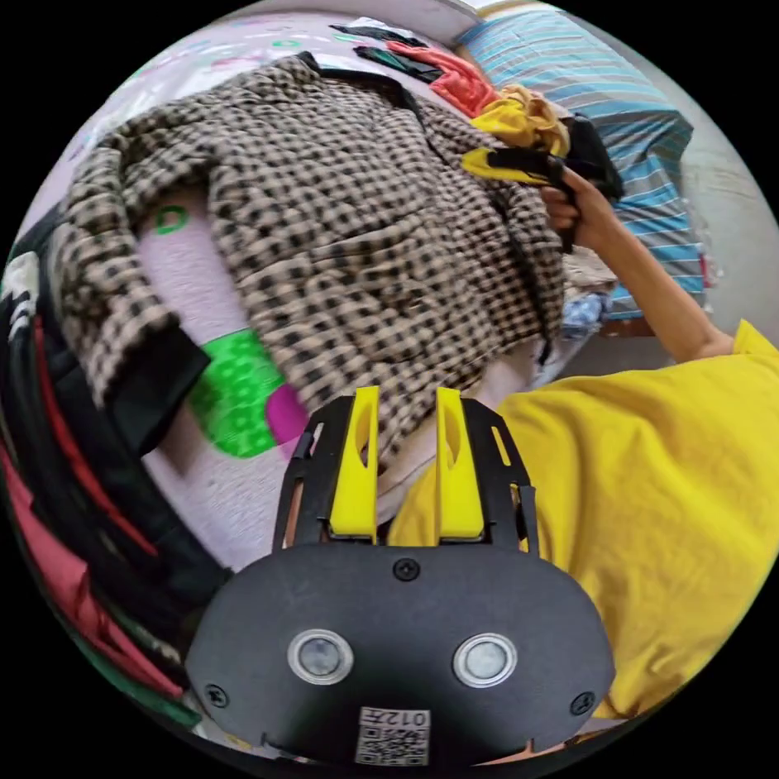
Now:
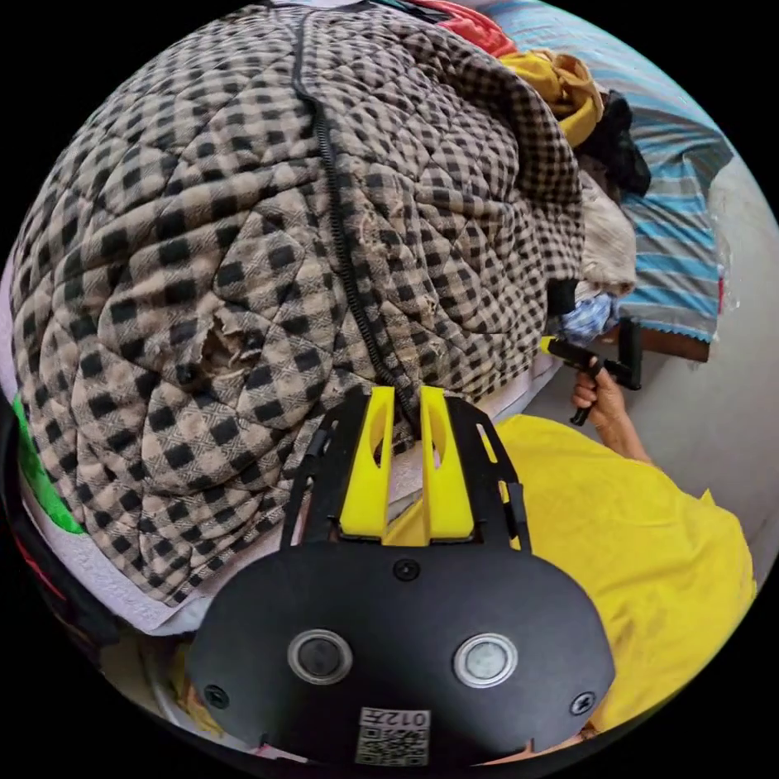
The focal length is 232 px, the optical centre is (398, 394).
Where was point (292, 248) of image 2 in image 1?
[421, 289]
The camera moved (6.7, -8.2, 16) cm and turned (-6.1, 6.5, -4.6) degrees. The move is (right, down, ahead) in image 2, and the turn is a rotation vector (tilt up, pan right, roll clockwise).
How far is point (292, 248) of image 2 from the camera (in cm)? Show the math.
In image 1: (421, 289)
Lens distortion: too large to triangulate
Depth by eye ≈ 10.4 cm
